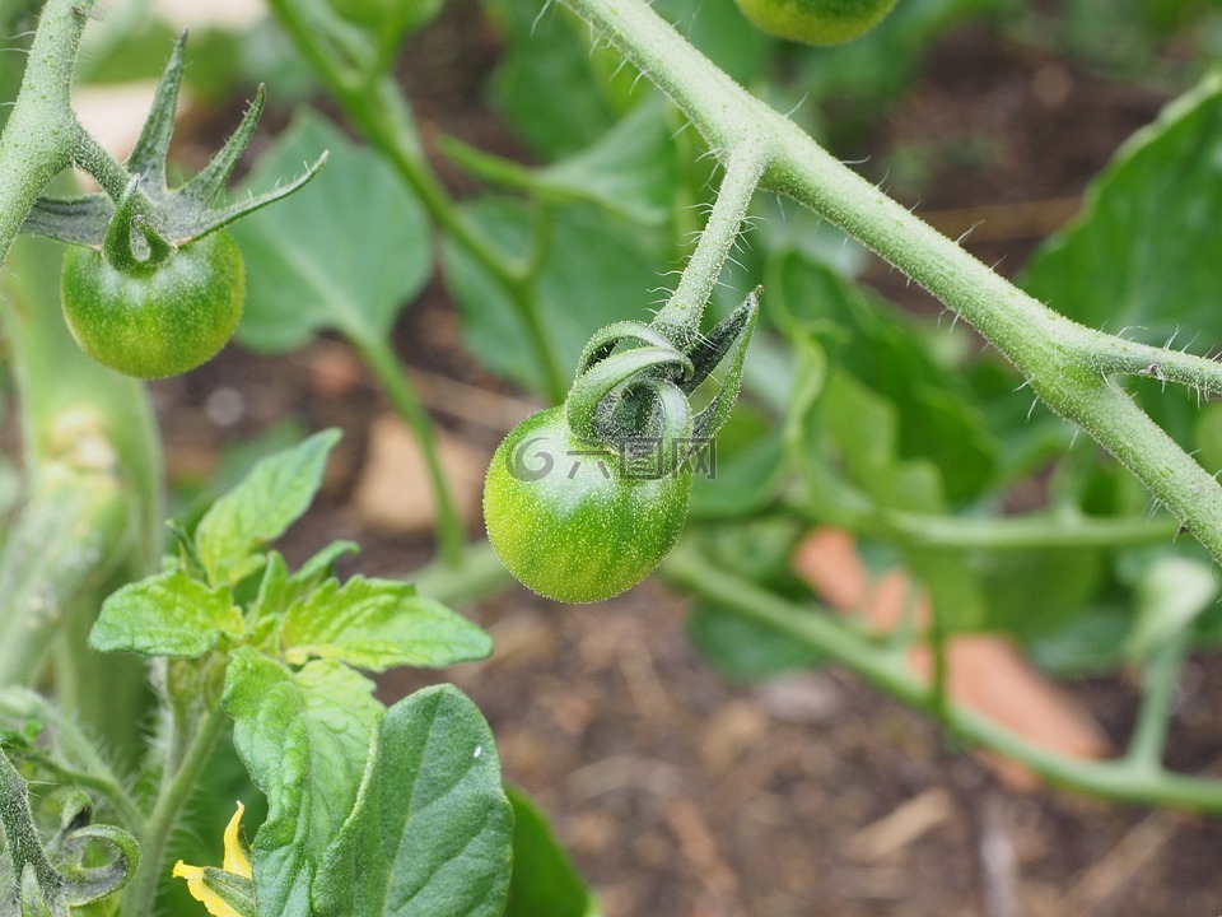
Query: Quick check: width of the green tomato at pixel <575, 513>?
Result: 15 mm
Query: Depth of the thick green stem at pixel <425, 441> from the viewer?
Result: 248 mm
Query: What is the longest measurement of the tomato calyx at pixel <154, 190>?
Result: 24 mm
Query: i need the depth for the green tomato at pixel <575, 513>
Result: 155 mm
